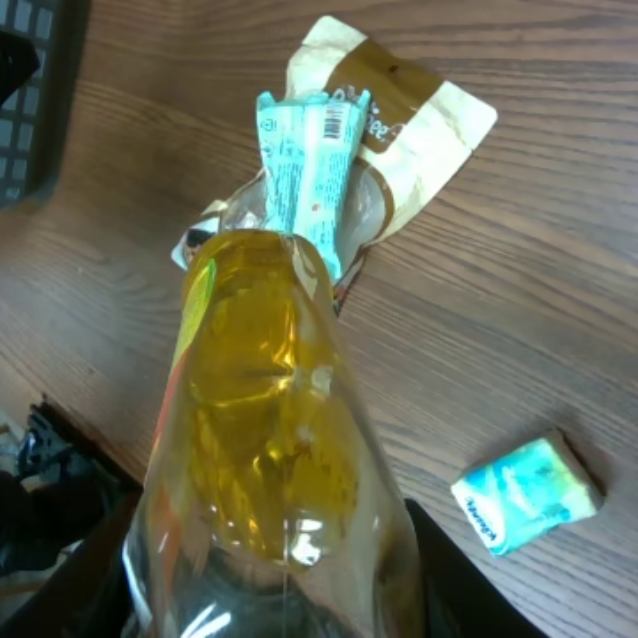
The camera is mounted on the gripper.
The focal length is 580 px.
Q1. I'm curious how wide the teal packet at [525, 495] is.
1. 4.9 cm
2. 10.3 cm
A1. 1. 4.9 cm

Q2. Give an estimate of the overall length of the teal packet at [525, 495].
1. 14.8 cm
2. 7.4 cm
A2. 2. 7.4 cm

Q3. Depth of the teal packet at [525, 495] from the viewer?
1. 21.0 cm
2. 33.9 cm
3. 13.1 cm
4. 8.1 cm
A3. 2. 33.9 cm

